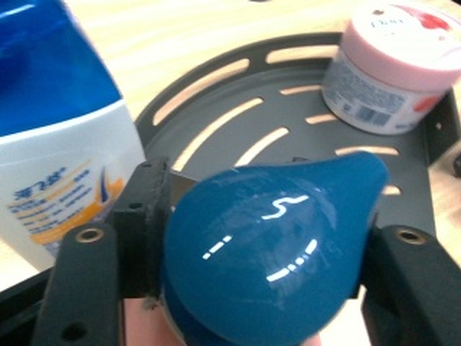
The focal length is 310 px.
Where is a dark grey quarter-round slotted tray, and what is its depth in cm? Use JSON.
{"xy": [274, 87], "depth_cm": 30.1}
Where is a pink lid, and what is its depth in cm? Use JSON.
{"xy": [408, 43], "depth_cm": 23.1}
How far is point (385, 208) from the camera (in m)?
0.23
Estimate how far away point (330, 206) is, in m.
0.08
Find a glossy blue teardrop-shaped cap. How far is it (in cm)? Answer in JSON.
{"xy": [268, 229], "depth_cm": 7.4}
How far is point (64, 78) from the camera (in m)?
0.07
